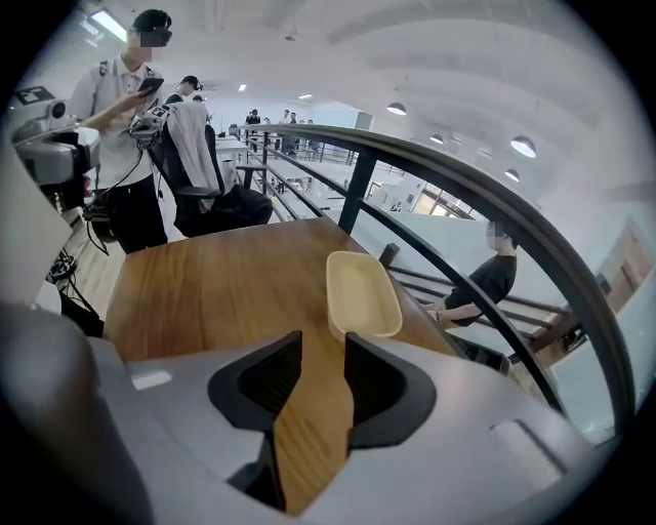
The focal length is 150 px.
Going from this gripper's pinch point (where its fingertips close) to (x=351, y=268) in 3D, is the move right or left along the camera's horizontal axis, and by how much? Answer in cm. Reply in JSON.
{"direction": "right", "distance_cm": 5.7}

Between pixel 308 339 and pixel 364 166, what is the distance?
53.8cm

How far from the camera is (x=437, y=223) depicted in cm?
149.9

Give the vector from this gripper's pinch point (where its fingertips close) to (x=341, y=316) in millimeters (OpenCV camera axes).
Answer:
(31, 46, 144)

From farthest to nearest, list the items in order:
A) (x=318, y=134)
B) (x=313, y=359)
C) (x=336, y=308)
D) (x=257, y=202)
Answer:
(x=257, y=202)
(x=318, y=134)
(x=336, y=308)
(x=313, y=359)

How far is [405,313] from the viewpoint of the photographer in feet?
0.920

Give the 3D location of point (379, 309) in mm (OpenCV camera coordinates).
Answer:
(96, 95, 271)

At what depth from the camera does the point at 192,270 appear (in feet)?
0.805

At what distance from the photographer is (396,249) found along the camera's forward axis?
1.976 meters

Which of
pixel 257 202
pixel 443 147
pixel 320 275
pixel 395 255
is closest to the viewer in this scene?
pixel 320 275

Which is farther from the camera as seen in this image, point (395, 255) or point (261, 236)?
point (395, 255)

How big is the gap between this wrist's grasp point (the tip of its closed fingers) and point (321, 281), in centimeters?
19.3

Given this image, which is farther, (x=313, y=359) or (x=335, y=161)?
(x=335, y=161)

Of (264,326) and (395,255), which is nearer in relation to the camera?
(264,326)

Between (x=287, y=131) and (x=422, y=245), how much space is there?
1040 mm

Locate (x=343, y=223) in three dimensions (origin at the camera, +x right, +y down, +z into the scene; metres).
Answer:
(0.067, -0.143, 0.628)

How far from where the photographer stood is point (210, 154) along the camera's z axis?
78.1 cm

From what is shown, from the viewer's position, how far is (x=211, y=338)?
17.6 cm

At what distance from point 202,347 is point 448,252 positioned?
1942mm

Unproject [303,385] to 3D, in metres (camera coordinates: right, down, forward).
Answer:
(-0.030, 0.164, 0.165)

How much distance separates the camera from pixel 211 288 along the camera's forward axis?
0.759ft

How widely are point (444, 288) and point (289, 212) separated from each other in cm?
180.1

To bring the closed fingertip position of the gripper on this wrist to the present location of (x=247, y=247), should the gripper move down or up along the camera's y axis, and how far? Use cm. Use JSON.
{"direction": "up", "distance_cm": 7.5}

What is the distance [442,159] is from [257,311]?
0.481 metres

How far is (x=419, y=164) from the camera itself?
0.312 meters

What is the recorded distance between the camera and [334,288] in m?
0.290

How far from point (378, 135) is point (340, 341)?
52.6cm
